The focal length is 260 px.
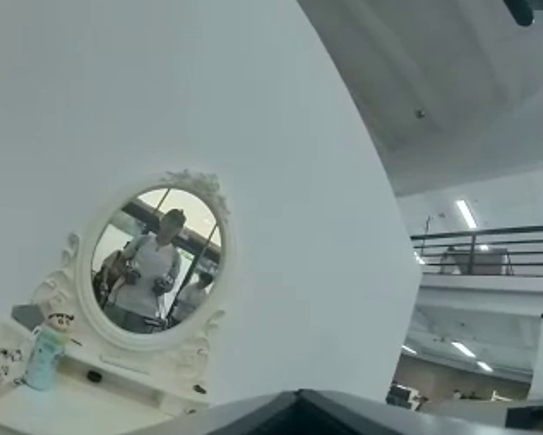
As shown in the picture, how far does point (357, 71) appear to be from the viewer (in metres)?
4.381

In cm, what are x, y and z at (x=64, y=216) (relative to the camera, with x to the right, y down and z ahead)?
(-69.3, -3.1, 76.1)

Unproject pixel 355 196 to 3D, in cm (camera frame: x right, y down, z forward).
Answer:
(47.5, -13.2, 145.0)

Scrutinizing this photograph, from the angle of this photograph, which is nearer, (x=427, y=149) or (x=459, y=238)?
(x=459, y=238)

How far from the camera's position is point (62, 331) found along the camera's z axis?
0.666 metres

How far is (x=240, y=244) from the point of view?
42.29 inches

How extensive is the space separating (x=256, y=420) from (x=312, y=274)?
1.201 meters

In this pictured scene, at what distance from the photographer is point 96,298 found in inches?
30.78

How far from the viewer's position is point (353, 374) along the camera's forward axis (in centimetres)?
131.5

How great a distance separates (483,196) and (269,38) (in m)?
4.571

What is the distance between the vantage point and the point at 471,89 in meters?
3.351

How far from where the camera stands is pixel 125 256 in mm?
876

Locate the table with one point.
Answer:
(52,408)

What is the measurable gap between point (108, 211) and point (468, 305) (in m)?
5.264

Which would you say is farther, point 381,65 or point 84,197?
point 381,65

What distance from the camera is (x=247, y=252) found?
108.3 centimetres

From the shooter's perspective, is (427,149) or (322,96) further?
(427,149)

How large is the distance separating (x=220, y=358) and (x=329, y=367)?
648 mm
